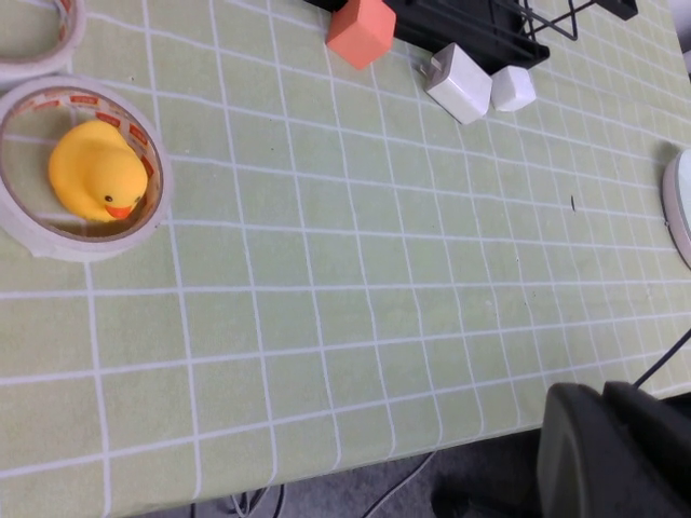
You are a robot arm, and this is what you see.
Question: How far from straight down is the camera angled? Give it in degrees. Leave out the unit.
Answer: 45

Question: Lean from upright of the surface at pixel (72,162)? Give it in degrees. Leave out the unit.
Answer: 47

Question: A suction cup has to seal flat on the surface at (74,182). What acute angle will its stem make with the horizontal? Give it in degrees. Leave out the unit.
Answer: 37

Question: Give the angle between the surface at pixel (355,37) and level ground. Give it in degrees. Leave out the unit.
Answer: 88

